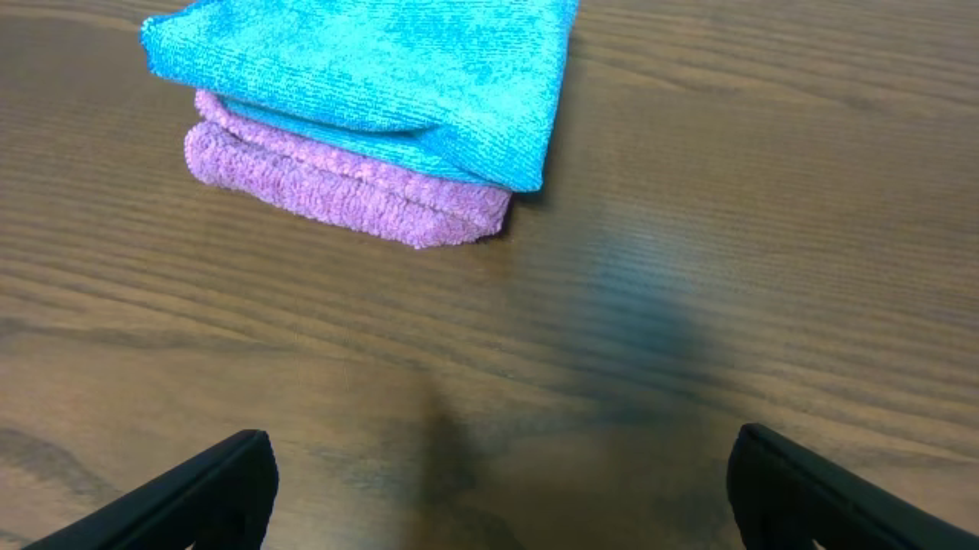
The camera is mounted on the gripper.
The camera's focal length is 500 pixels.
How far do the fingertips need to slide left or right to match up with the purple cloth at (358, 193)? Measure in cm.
left: 5.8 cm
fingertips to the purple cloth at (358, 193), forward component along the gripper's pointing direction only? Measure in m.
about 0.138 m
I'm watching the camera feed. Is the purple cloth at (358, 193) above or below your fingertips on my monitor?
above
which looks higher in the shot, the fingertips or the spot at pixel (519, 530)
the fingertips
